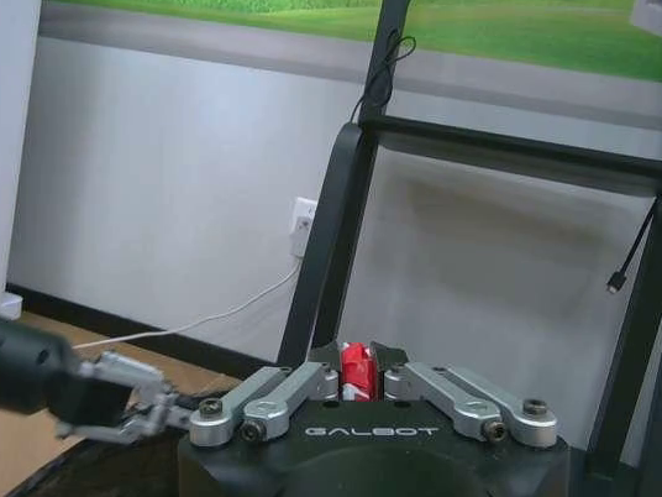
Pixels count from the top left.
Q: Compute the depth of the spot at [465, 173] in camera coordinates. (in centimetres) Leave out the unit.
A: 96.0
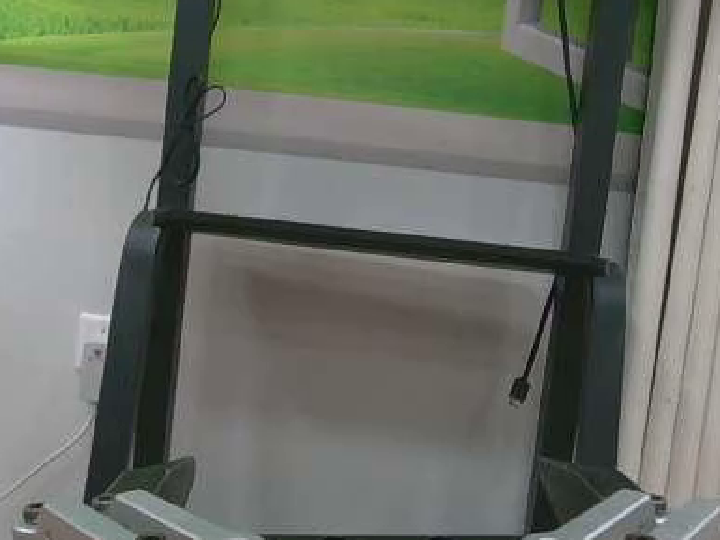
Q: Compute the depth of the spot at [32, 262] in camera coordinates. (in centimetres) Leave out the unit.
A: 103.5
